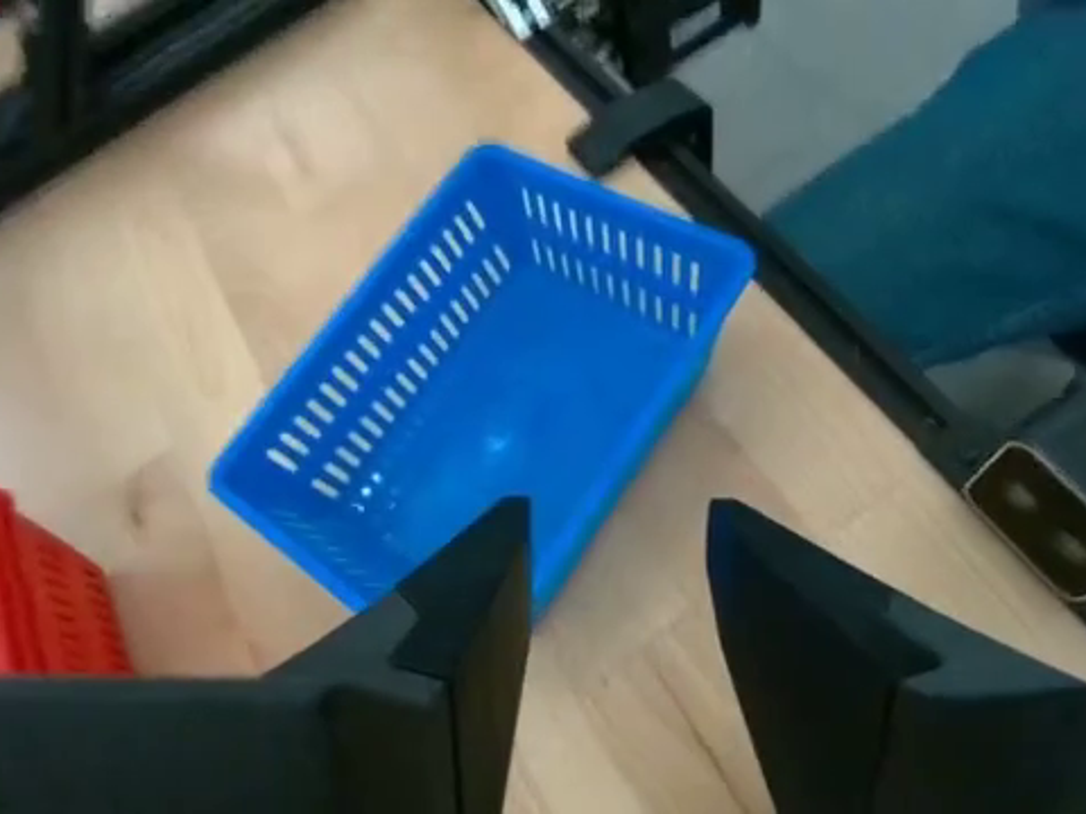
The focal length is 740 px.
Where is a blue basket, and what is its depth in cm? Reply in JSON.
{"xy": [492, 380], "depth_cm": 28.4}
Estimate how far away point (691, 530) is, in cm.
24.2
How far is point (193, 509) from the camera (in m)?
0.293
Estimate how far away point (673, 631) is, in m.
0.231
